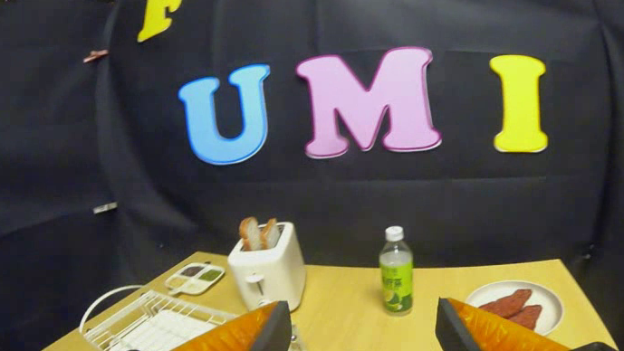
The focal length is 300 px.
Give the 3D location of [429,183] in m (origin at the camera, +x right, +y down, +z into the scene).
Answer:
(0.292, 0.021, 0.697)

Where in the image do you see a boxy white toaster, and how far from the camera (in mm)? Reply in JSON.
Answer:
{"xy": [268, 270], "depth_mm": 537}

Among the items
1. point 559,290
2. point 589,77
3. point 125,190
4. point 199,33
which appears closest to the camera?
point 559,290

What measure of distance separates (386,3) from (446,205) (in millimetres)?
643

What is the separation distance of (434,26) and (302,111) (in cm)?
43.2

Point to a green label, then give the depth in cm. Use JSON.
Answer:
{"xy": [397, 271], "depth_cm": 47.2}

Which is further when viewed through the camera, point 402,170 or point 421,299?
point 402,170

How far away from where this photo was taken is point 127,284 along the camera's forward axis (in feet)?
3.20

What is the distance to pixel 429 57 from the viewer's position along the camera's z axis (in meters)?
0.64

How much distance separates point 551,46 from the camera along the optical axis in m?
0.54

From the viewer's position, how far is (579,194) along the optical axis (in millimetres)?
580

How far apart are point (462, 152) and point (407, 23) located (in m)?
0.41

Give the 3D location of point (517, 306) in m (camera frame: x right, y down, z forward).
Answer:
(0.371, 0.282, 0.402)

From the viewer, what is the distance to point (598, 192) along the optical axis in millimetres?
559

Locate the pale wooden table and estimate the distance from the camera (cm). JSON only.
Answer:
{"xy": [349, 302], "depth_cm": 57.7}

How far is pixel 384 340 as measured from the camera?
0.43 metres

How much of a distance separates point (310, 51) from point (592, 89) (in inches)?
32.03

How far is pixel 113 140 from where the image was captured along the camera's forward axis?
3.168ft

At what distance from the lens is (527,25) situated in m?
0.54

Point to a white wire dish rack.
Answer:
(154, 320)

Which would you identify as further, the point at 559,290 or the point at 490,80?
the point at 490,80
